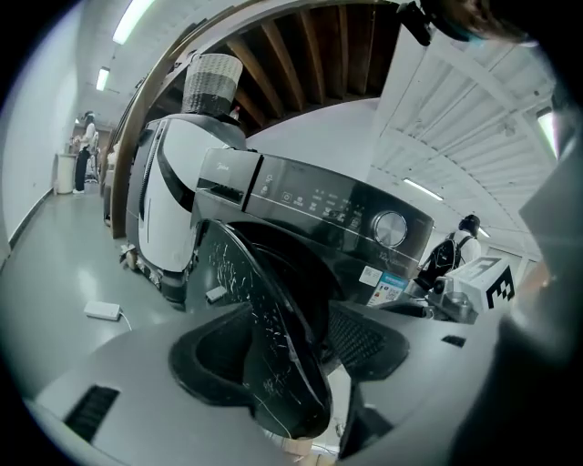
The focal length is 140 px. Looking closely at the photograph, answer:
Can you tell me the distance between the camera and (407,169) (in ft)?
8.496

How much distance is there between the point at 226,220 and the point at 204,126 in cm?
55.2

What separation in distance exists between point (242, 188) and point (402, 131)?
2.883m

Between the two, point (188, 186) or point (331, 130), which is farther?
point (331, 130)

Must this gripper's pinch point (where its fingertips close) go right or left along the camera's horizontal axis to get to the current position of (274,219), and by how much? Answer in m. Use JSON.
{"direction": "left", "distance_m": 0.040}

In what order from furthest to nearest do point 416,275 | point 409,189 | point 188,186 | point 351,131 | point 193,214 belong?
point 409,189
point 351,131
point 188,186
point 193,214
point 416,275

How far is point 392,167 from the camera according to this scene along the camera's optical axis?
9.398 feet

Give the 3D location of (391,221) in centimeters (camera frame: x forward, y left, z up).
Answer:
(20.7, -17.4, 2.2)

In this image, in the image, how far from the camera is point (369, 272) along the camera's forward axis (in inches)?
9.37

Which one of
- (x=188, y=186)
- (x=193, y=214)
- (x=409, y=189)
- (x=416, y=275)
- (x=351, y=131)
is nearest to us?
(x=416, y=275)

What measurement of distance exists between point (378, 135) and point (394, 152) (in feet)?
3.568

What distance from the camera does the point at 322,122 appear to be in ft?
4.627

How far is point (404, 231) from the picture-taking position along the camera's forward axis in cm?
20.5

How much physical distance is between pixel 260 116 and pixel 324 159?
38.85 inches

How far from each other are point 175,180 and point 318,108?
1.829 m

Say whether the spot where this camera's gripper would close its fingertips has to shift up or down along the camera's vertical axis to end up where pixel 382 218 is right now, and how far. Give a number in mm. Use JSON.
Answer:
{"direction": "up", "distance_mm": 80}

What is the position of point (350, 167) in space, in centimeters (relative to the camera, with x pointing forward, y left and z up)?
(152.7, -73.4, 82.5)

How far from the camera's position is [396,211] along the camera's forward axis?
21.3 centimetres

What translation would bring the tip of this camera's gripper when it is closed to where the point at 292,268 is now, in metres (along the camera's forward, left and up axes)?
(0.176, 0.004, -0.018)

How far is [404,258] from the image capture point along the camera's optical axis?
220mm

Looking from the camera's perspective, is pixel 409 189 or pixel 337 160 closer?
pixel 337 160

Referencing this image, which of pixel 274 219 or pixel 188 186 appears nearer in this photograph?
pixel 274 219

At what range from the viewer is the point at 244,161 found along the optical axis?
0.278 m

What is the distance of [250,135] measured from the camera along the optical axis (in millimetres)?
1604

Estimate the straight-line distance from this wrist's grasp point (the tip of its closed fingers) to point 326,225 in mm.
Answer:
163

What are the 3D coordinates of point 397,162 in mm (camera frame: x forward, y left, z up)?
(2538, -2511, 1698)

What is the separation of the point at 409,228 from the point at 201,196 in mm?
500
